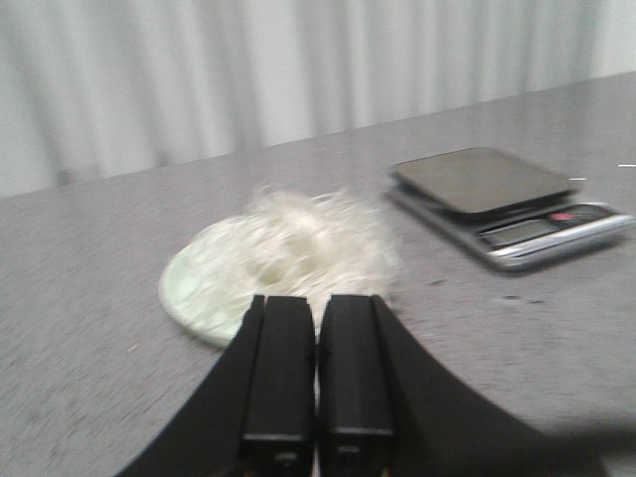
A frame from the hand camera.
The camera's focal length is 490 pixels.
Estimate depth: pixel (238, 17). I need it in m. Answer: 0.729 m
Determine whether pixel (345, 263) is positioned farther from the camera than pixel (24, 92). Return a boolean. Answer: false
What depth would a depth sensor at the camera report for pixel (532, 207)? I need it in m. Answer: 0.441 m
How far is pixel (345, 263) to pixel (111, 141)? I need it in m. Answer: 0.491 m
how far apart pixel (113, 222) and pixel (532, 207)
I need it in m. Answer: 0.436 m
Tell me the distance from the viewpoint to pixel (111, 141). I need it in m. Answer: 0.685 m
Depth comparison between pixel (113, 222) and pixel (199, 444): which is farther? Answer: pixel (113, 222)
